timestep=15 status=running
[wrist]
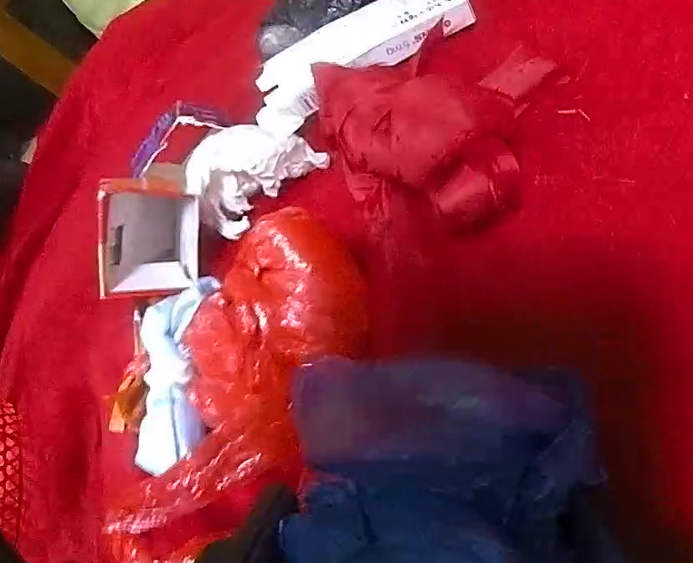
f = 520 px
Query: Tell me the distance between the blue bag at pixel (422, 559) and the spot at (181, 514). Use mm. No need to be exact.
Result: 91
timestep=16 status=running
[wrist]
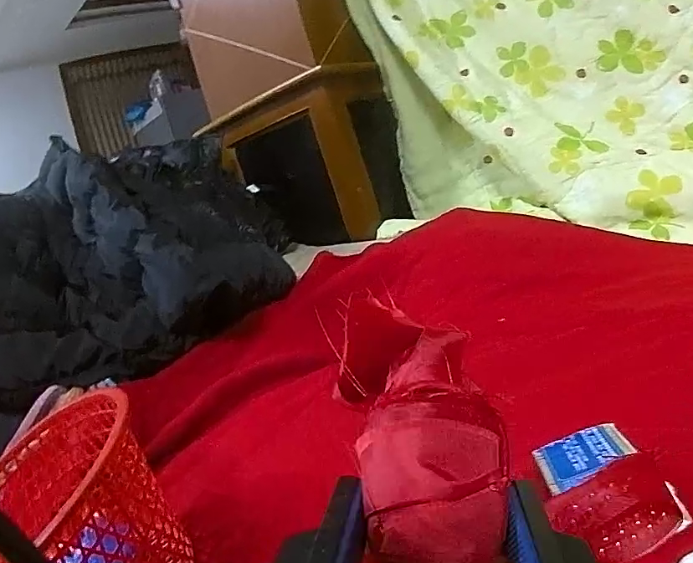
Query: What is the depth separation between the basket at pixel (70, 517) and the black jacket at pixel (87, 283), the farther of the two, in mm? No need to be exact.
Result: 532
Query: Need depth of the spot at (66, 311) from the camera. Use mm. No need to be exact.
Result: 706
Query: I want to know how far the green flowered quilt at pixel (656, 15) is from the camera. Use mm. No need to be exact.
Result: 743
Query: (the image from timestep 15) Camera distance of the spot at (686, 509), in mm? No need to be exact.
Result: 89
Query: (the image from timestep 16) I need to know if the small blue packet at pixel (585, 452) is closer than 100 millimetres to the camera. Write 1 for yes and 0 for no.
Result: 0
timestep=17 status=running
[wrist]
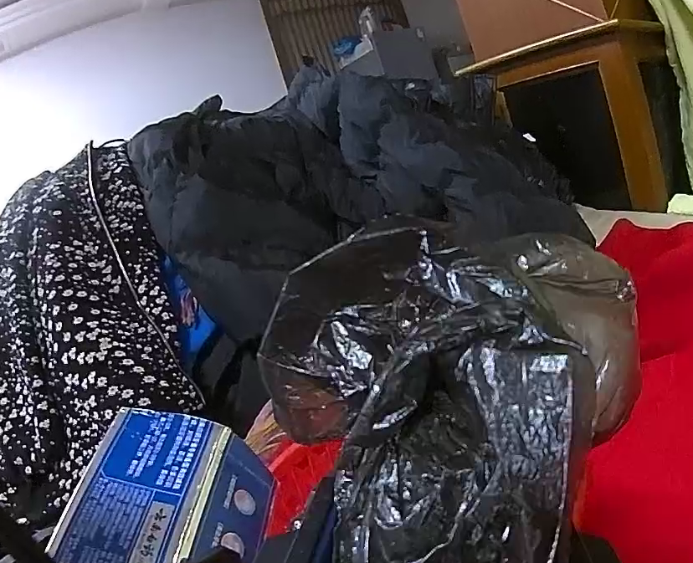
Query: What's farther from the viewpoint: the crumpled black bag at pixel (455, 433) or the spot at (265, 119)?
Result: spot at (265, 119)
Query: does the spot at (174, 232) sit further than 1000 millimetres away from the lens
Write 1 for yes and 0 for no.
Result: 0
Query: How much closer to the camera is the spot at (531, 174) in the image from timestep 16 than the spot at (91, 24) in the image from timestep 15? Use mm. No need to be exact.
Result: 151
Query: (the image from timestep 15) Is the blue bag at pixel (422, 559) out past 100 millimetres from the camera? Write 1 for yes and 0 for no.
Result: 0
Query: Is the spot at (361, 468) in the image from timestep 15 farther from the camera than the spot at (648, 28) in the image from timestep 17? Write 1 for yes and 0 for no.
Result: 0
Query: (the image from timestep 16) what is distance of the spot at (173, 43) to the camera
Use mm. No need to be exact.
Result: 5165
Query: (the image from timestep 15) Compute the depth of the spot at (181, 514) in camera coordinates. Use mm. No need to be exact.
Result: 143
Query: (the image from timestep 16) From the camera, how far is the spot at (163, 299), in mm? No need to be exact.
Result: 686
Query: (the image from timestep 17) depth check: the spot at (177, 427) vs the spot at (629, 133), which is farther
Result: spot at (629, 133)
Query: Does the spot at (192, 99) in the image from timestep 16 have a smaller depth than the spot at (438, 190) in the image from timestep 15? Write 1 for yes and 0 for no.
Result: 0
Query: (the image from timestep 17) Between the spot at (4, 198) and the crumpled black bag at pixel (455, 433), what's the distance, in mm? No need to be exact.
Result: 4414
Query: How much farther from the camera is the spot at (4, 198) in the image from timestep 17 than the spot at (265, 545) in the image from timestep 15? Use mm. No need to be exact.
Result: 3331
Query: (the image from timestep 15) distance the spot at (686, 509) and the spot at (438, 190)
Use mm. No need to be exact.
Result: 119
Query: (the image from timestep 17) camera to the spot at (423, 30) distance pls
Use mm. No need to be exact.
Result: 5099
